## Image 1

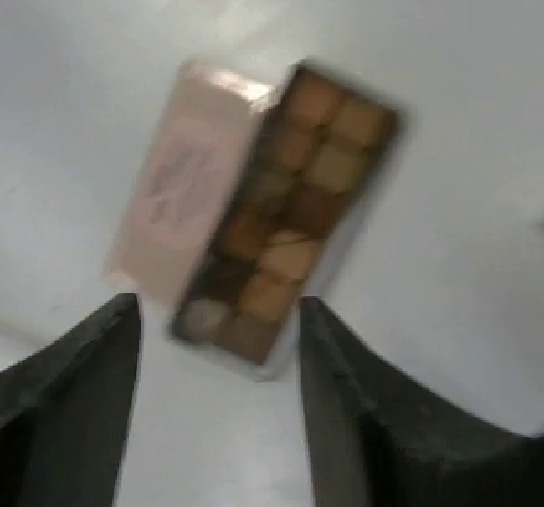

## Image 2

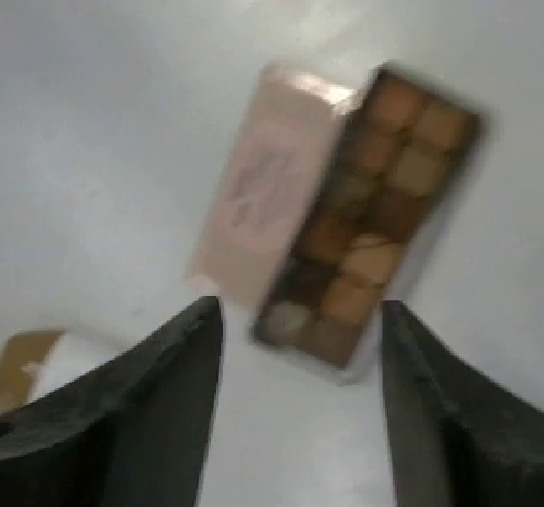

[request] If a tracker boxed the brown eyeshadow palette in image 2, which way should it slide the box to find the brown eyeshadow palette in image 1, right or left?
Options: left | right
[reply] left
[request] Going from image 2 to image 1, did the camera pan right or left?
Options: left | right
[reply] right
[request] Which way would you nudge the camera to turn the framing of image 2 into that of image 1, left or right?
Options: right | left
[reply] right
